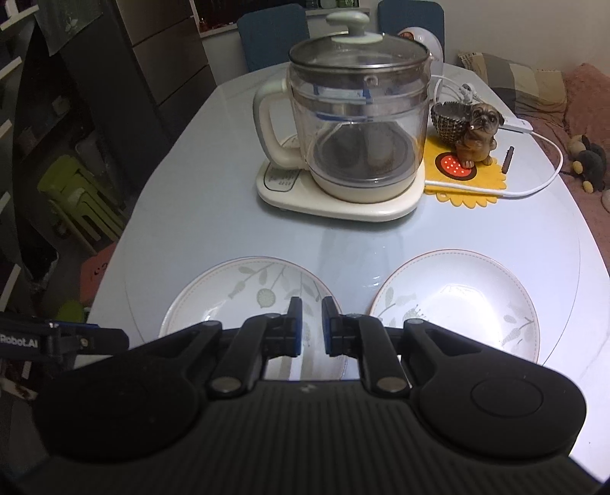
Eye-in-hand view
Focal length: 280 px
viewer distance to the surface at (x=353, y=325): 10.1 cm
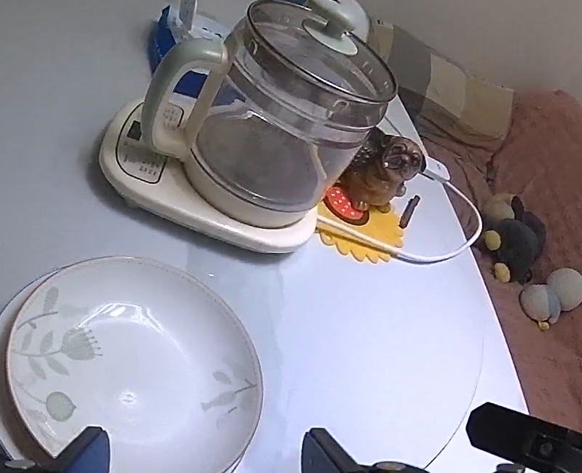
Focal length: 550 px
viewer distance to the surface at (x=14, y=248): 42.6 cm
